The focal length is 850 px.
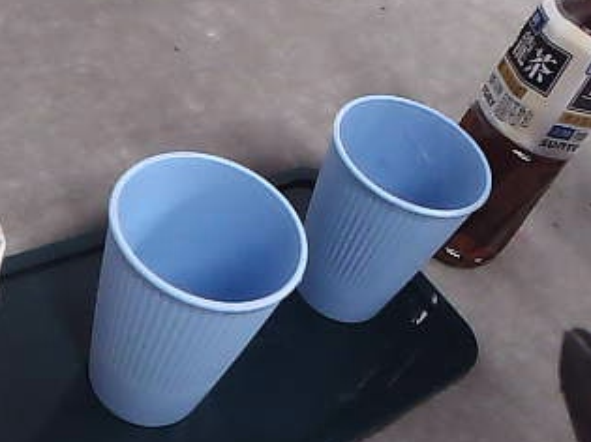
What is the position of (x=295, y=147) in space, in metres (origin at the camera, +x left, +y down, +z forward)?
(0.000, -0.051, 0.582)

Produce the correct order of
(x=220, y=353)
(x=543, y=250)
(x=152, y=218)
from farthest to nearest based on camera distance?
1. (x=543, y=250)
2. (x=152, y=218)
3. (x=220, y=353)

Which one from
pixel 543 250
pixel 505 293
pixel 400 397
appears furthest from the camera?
pixel 543 250

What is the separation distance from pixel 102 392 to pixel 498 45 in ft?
1.730

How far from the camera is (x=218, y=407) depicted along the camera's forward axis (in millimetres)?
420

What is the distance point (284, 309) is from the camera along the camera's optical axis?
476 mm

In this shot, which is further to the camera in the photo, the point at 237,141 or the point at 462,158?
the point at 237,141

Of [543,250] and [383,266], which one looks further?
[543,250]

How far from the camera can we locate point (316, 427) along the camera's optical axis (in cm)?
43.2

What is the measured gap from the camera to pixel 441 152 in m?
0.454

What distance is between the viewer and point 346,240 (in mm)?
431

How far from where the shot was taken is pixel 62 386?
15.64 inches

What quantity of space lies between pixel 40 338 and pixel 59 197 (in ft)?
0.322

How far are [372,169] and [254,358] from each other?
4.74 inches

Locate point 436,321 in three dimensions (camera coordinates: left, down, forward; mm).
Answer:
(-82, 58, 509)

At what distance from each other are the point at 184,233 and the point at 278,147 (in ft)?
0.641

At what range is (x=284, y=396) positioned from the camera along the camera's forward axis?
1.439ft

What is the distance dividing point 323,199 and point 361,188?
3.6 cm

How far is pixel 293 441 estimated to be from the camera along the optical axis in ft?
1.388

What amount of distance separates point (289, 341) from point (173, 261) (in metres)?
0.092

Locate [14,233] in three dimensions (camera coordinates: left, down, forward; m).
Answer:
(0.150, 0.007, 0.450)

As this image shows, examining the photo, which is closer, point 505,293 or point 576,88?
point 576,88

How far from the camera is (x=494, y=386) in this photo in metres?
0.498
